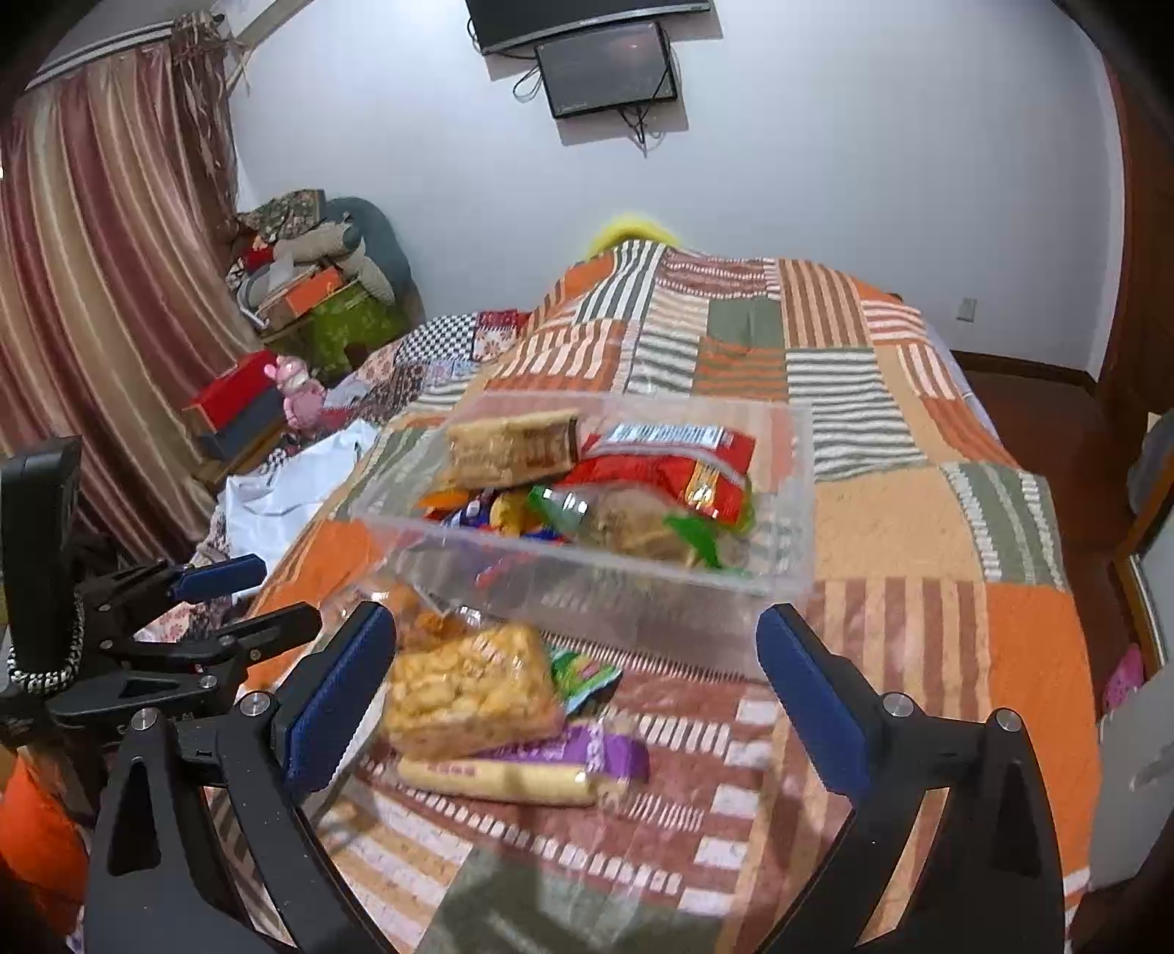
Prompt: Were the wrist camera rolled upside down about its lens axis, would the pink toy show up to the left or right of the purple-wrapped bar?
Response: Right.

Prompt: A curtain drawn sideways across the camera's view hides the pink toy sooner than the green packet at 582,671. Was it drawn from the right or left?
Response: Left.

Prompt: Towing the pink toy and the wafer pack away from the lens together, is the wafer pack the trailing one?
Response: Yes.

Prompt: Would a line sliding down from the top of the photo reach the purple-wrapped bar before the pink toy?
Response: No.

